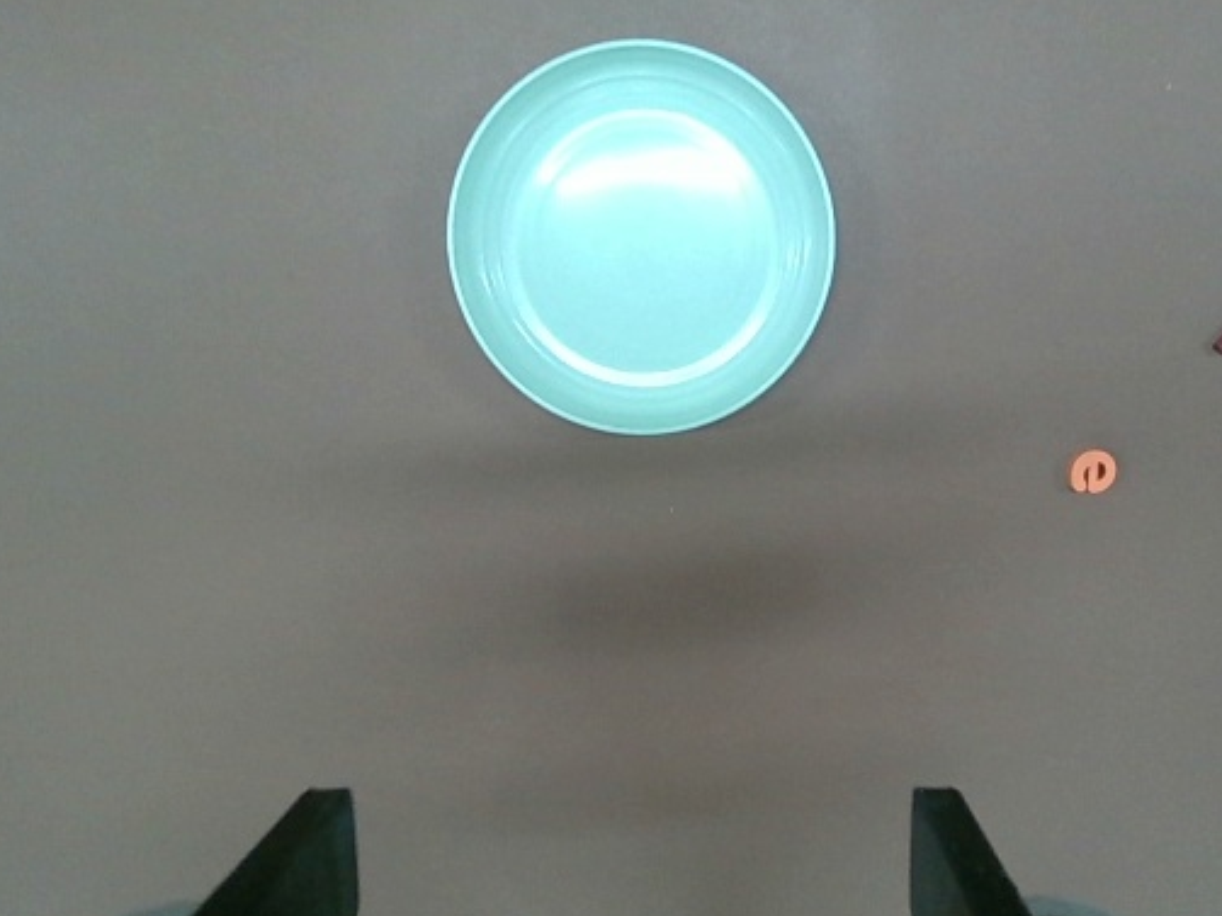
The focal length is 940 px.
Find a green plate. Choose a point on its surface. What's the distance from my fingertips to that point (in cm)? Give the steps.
Where the fingertips would meet: pixel (636, 808), depth ≈ 16.4 cm
Green plate: pixel (642, 210), depth ≈ 49.5 cm
Ahead = object depth − fingertip depth = 49.5 − 16.4 = 33.1 cm
Right of the fingertips ≈ -1.7 cm
Down from the fingertips ≈ -19.0 cm
Distance = √(ahead² + right² + down²) = √(33.1² + (-1.7)² + (-19.0)²) = 38.2 cm
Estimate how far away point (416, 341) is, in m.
0.51
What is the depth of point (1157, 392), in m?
0.53
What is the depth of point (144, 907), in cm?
58.3
